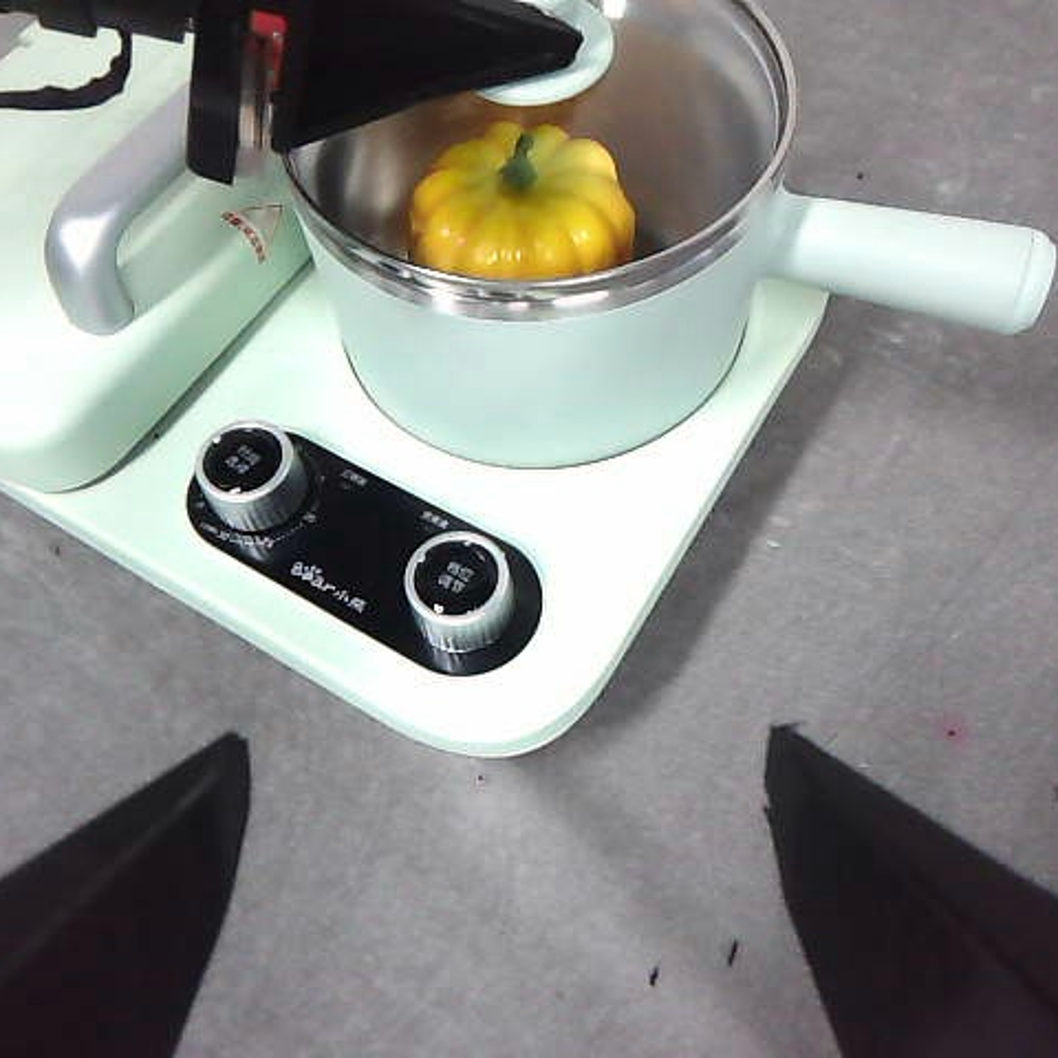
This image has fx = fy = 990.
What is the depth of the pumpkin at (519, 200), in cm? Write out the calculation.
Actual size ≈ 7.5 cm
Edges: (413, 200), (627, 200)
Size in the image = 627 − 413 = 214 px
Depth = focal length × actual size / size in the image = 990 × 7.5 / 214 = 34.7 cm
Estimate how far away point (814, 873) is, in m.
0.103
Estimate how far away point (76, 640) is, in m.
0.387
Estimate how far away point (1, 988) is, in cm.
7.3
